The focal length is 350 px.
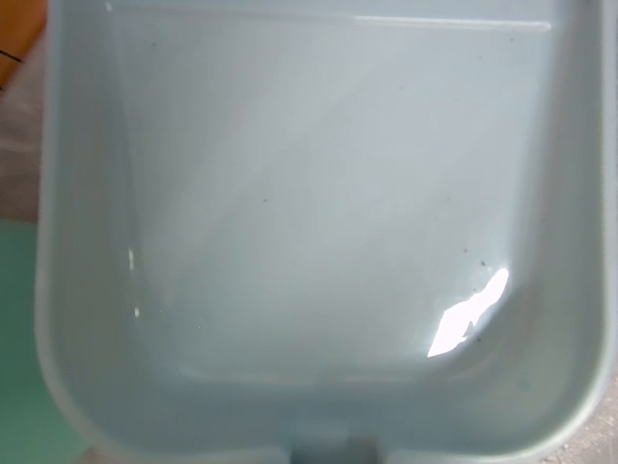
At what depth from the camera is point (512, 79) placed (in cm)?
8.7

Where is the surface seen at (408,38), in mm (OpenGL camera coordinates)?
(25, 45, -87)

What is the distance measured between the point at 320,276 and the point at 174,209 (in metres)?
0.042

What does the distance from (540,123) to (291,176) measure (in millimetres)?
66

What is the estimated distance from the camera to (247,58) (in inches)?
3.54

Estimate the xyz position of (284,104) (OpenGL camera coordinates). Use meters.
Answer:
(-0.006, 0.030, -0.091)

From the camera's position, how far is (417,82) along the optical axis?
0.291 feet

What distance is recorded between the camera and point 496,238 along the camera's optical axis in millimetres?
91

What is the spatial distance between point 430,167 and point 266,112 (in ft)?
0.145

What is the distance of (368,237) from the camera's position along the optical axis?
0.093 m

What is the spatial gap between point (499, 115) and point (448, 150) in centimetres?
1.5

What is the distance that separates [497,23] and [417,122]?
29 millimetres

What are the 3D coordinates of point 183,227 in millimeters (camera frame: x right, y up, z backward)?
(-33, 1, -97)

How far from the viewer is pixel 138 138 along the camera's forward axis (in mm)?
94

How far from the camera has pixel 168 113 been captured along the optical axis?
0.093m

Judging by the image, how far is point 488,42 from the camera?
0.282 feet

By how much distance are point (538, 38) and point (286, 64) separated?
6.3 cm

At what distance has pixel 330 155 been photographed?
92mm
